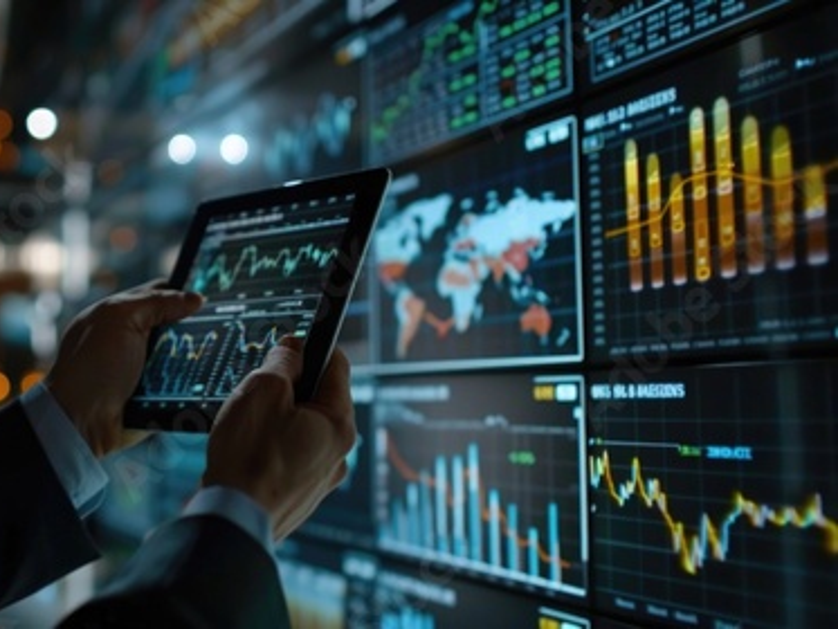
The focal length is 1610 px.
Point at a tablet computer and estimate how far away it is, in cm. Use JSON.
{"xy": [257, 293], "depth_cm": 107.7}
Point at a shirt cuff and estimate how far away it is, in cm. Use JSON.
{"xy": [66, 450], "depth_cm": 104.5}
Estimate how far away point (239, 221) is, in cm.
113.6
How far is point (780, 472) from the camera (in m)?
0.99
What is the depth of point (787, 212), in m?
0.99
